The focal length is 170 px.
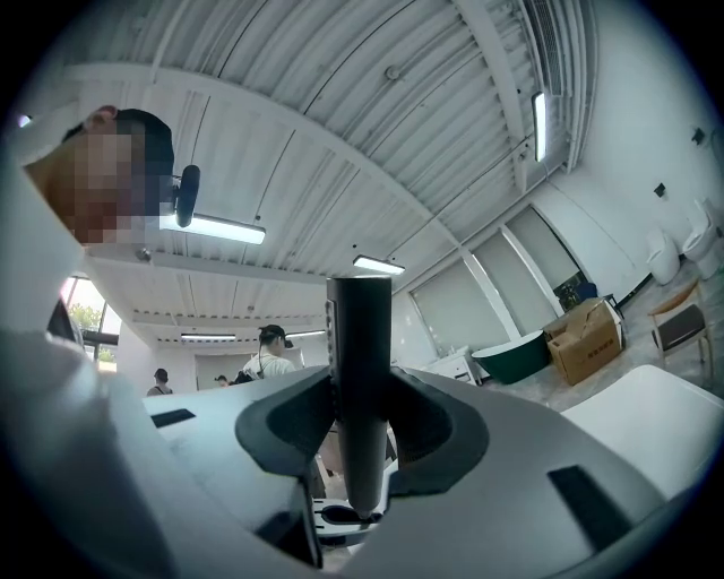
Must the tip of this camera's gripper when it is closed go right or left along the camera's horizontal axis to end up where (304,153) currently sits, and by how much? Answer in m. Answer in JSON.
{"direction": "left", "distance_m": 0.483}

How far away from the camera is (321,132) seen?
103.8 centimetres

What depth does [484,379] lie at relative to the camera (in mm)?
2707

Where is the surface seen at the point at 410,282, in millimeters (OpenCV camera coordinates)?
(1283, -68, 4283)

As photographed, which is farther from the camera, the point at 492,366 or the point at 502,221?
the point at 502,221

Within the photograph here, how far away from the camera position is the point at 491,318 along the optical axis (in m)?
2.932

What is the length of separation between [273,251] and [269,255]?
84mm

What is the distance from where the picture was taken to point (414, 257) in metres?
3.534

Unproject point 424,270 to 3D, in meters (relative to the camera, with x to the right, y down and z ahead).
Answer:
(1.515, -0.328, 3.847)

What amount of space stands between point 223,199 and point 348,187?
51.15 inches

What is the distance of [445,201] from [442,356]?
3.246 metres

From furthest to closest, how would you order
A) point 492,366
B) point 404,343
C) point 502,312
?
point 404,343 > point 502,312 > point 492,366

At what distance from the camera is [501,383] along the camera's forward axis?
7.129 ft

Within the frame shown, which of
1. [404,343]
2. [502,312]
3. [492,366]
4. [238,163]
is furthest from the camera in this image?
[404,343]

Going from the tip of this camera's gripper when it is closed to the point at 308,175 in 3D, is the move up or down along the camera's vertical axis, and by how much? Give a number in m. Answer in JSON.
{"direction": "up", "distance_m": 1.107}

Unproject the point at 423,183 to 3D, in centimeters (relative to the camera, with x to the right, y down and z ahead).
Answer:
(81.6, -130.1, 193.3)

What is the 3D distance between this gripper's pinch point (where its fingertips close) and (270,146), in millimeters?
1725

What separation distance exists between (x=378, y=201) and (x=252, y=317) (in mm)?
3623

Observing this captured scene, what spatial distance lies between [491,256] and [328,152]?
11.662ft

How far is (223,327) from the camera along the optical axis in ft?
10.234

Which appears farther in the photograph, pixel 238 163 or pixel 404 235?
pixel 404 235

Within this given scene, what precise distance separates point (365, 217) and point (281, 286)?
6.271 ft

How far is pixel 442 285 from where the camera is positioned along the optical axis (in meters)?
3.780

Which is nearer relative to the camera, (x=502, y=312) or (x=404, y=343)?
(x=502, y=312)

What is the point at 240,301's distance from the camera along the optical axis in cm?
288.0

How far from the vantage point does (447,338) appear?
3.541 metres

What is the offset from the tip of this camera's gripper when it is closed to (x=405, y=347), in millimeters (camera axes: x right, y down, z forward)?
(1177, 1575, 4067)
